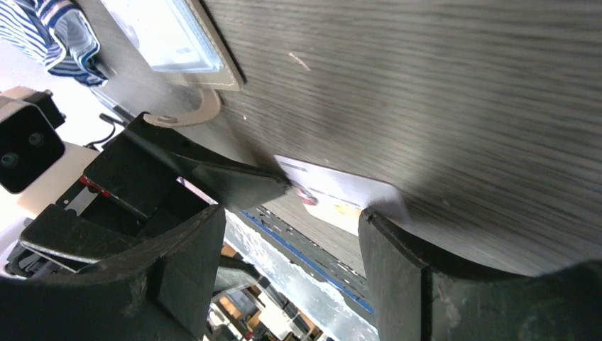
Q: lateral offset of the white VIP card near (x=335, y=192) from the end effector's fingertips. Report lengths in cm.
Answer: right: 2.3
